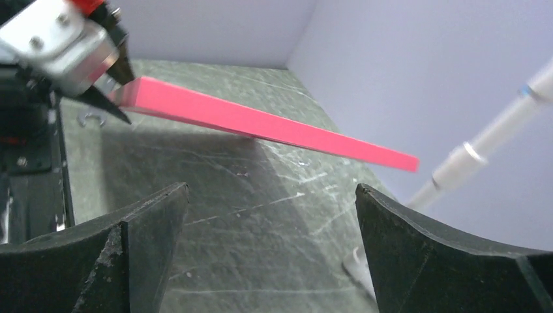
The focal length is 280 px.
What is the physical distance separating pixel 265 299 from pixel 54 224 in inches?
13.36

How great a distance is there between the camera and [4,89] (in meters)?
0.387

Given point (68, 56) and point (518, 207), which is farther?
point (518, 207)

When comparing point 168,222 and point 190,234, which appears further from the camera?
point 190,234

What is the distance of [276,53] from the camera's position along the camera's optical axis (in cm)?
101.5

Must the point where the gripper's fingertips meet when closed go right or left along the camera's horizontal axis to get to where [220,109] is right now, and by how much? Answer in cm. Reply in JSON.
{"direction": "left", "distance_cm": 3.8}

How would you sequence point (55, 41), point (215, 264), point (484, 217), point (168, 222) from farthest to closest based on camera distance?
point (484, 217)
point (215, 264)
point (55, 41)
point (168, 222)

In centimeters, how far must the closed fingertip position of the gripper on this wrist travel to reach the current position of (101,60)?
14.3

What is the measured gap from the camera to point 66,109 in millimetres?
554

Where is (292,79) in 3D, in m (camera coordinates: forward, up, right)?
(1.005, 0.267, 0.038)

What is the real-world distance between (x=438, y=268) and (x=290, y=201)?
0.554m

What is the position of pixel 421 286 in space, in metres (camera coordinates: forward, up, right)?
(0.080, -0.037, 0.040)

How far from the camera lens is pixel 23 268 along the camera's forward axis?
0.183 feet

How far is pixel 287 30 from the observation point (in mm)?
964

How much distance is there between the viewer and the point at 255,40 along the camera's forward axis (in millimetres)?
928

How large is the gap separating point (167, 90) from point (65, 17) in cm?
7.2

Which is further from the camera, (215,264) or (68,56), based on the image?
(215,264)

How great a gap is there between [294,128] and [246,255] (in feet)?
1.078

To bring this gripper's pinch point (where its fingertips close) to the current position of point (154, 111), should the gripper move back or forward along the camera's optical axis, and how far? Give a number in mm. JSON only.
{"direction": "forward", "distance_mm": 34}

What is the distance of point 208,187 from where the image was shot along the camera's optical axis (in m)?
0.562

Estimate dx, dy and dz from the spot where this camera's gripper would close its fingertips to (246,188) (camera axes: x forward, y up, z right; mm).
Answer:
(449, -52, -68)

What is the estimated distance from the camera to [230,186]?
1.919 ft

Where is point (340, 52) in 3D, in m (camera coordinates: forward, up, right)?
(0.872, 0.317, 0.182)

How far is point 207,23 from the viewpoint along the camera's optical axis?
0.804 metres

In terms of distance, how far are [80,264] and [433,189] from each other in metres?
0.410

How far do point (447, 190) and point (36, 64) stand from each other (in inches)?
17.25

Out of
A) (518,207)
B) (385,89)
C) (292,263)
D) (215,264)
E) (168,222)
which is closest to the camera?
(168,222)
